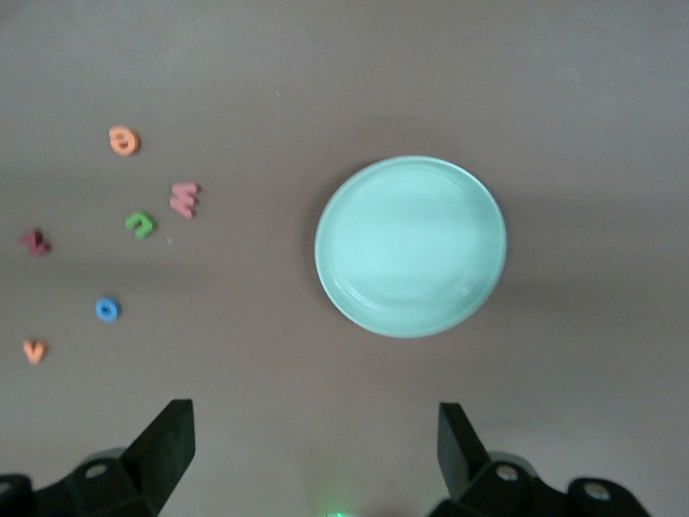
<question>Please identify which of the spot at pixel (671, 436) and the spot at pixel (403, 302) is nearest the camera.</question>
<answer>spot at pixel (403, 302)</answer>
<question>Let me know the depth of the spot at pixel (81, 143). (Unit: centimetres) Number only.</question>
<answer>42.1</answer>
<question>Checking: how far is the green plate near (410, 246) from my camera right now? (Unit: centimetres) Number only.</question>
<answer>45.3</answer>
<question>Can you estimate how far the spot at pixel (671, 436) is from the green plate near (410, 246)? (Unit: centimetres) Number only.</question>
<answer>45.1</answer>
<question>Looking at this photo, what's the depth of the spot at pixel (209, 53)? (Unit: centimetres) Number only.</question>
<answer>39.1</answer>
